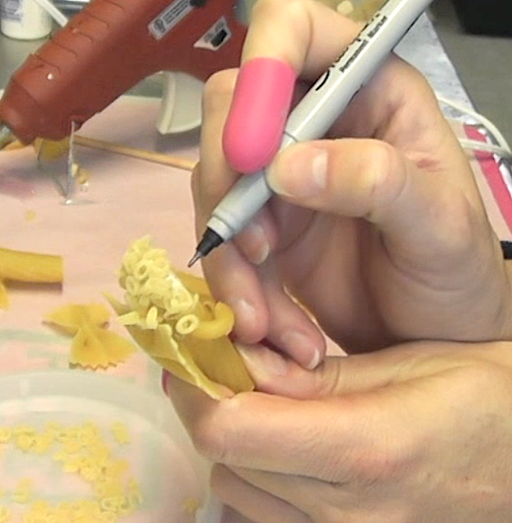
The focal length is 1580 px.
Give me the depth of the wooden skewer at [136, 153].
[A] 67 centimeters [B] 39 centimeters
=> A
